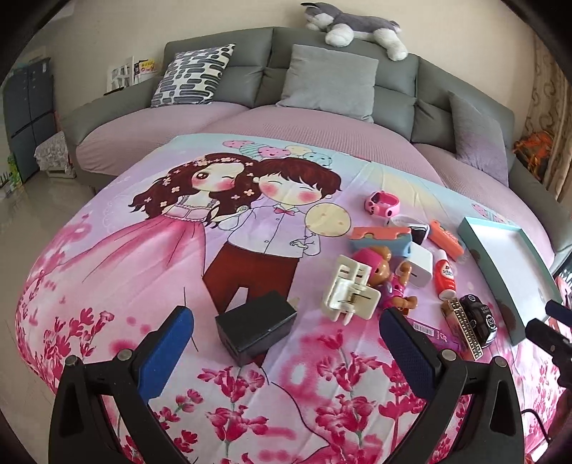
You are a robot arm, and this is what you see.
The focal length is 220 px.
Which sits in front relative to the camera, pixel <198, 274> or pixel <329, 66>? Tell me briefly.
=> The closer one is pixel <198, 274>.
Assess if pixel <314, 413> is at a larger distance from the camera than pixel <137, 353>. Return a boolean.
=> true
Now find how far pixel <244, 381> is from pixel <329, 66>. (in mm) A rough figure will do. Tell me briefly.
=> It comes to 1054 millimeters.
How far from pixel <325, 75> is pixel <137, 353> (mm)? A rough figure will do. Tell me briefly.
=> Close to 1010 millimeters.
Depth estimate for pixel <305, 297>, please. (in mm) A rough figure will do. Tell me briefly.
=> Approximately 195 millimeters.
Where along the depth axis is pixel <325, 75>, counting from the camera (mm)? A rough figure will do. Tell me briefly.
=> The depth is 700 millimeters.
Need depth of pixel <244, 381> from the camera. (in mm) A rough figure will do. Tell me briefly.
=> Somewhere near 136 millimeters.
